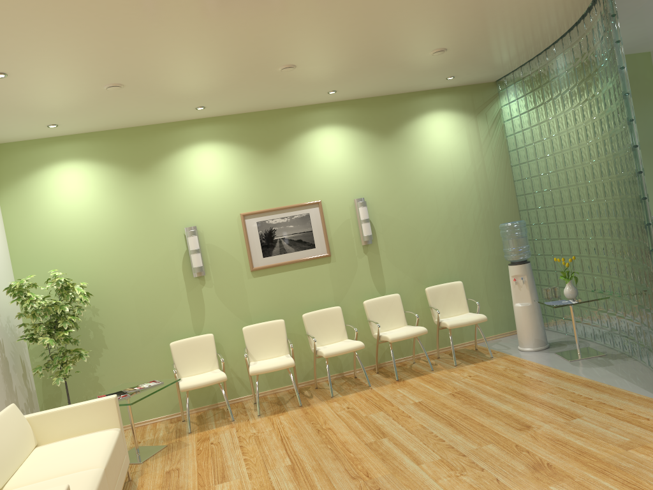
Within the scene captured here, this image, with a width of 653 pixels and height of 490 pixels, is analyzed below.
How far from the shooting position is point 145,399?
640 cm

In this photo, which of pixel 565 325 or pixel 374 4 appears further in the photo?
pixel 565 325

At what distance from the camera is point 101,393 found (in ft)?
18.2

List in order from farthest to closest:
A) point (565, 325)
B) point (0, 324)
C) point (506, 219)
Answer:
point (506, 219)
point (565, 325)
point (0, 324)

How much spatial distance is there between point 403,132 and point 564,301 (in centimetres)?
283

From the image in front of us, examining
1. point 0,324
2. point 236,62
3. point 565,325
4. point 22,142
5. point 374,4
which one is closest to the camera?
point 374,4

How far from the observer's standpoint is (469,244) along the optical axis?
7384 mm

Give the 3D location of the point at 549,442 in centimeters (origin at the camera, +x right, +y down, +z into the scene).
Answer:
(161, 142, 408)

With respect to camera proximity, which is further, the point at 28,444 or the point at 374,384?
the point at 374,384

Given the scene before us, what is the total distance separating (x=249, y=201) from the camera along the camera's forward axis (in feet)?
22.1

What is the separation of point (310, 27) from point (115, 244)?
3450 millimetres

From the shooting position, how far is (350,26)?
4485 millimetres

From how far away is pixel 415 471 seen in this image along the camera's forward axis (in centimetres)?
401

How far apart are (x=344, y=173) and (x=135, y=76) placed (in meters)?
2.96

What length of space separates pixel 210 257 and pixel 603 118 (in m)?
4.36

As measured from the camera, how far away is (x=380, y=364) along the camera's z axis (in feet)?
23.1

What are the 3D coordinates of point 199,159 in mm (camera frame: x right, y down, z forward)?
(-1477, -994, 6600)

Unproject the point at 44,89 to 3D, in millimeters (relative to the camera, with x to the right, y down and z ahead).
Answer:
(-2327, -1281, 4664)

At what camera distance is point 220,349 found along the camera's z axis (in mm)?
6611

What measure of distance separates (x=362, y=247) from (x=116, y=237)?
9.50 feet

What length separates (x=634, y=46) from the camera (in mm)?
7635

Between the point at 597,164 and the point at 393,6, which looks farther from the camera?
the point at 597,164

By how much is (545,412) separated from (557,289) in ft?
6.25
